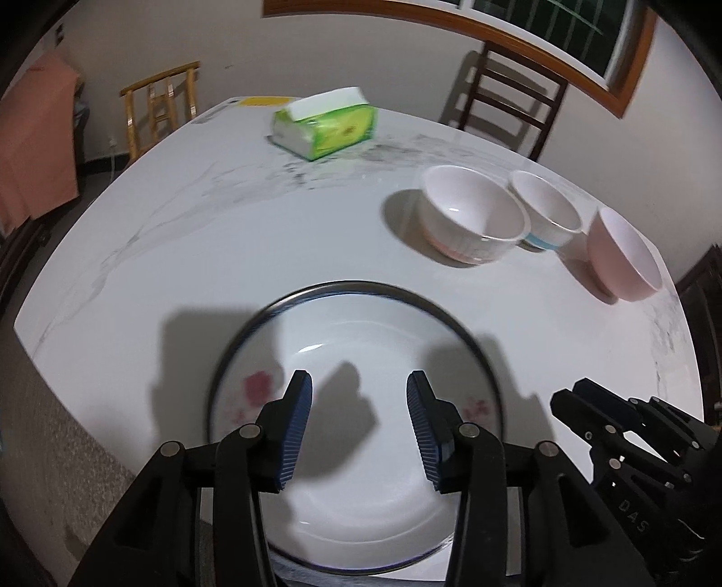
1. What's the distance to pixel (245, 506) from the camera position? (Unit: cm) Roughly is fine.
5 cm.
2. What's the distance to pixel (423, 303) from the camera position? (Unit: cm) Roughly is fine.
20 cm.
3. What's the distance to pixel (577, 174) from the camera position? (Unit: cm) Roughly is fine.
88 cm.
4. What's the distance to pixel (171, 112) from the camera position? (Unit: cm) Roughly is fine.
81 cm.
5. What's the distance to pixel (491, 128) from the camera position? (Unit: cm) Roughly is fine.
88 cm.
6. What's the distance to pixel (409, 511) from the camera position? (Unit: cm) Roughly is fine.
14 cm.
